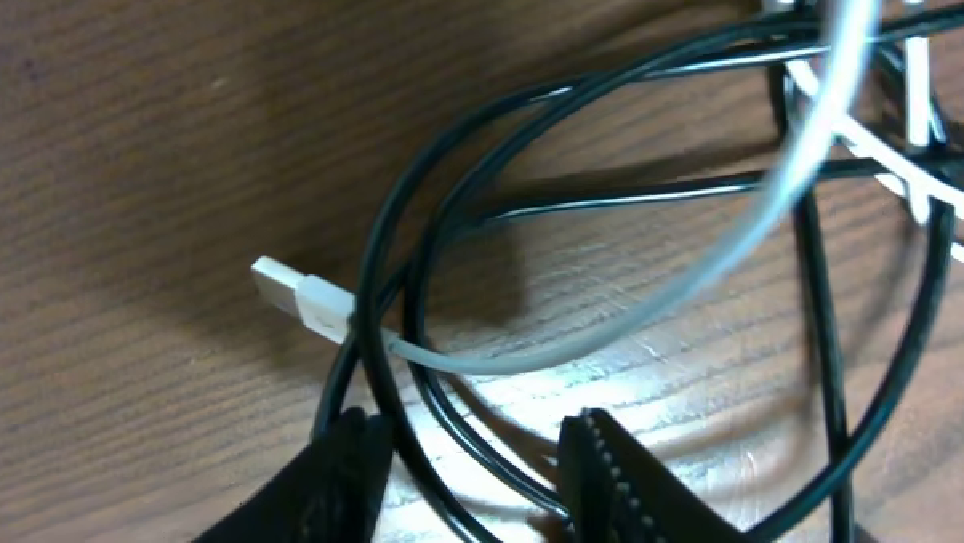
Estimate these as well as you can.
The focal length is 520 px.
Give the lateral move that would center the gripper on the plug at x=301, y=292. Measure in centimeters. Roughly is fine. 4 centimeters left.
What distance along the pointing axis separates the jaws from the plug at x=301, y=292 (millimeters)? 29 millimeters.
